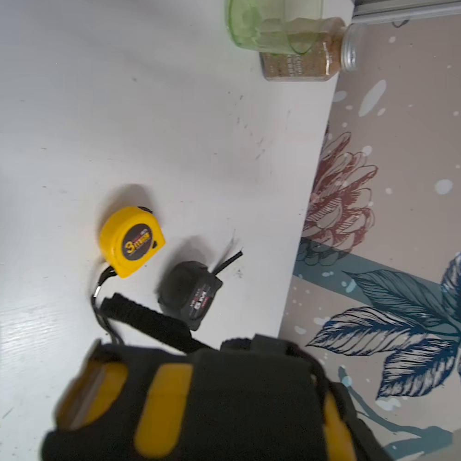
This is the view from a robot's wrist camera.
Operator: I need the width of the yellow tape measure. I need it in millimeters. A rough figure will do.
Robot: Around 56 mm
